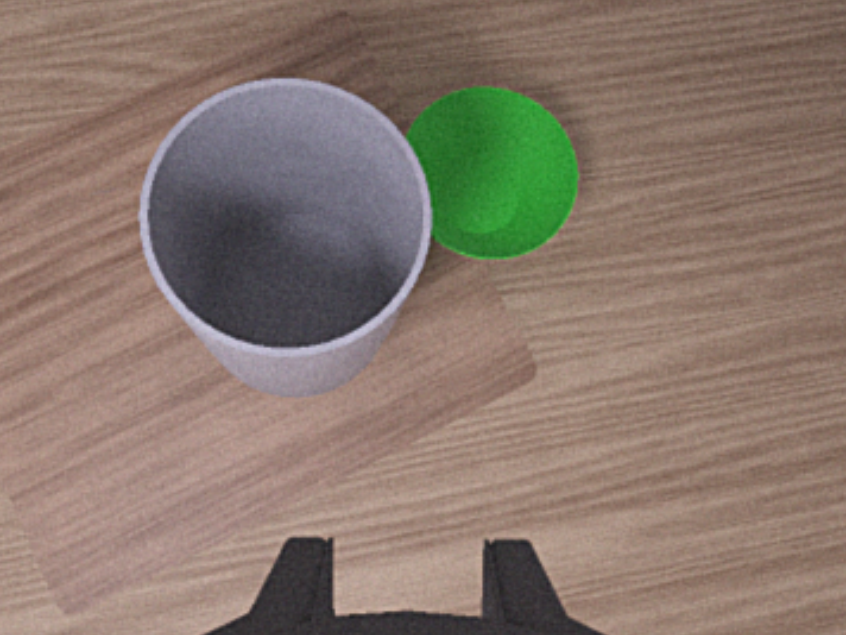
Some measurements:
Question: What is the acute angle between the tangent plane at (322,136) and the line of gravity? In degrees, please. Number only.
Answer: 0

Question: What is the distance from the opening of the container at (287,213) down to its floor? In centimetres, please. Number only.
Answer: 17.6

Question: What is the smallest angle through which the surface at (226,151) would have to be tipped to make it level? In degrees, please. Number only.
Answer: 90

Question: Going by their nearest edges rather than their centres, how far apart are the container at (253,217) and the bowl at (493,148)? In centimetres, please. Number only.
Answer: 2.2

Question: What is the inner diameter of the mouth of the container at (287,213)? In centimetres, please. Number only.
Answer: 11.4

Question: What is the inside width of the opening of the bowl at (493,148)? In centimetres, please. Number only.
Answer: 10.6

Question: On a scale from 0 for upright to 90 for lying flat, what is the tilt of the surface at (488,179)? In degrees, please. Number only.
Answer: 90

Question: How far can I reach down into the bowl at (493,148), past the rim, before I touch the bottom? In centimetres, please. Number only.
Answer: 3.8

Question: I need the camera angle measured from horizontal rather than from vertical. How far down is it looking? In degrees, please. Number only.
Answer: 77

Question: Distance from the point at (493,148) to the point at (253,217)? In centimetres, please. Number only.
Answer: 15.9

